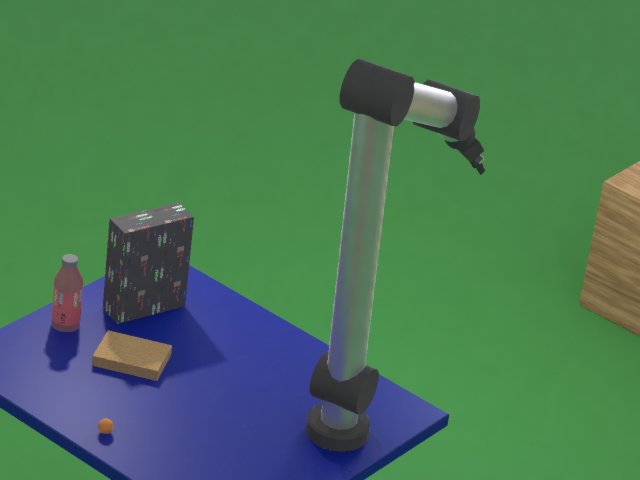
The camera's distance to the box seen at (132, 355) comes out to 4.65 meters.
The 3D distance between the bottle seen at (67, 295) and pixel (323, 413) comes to 0.56 meters.
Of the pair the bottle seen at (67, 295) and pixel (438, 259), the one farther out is pixel (438, 259).
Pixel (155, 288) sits 4.78 meters from the camera.
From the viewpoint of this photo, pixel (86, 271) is 6.15 meters away.
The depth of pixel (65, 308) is 4.70 meters.
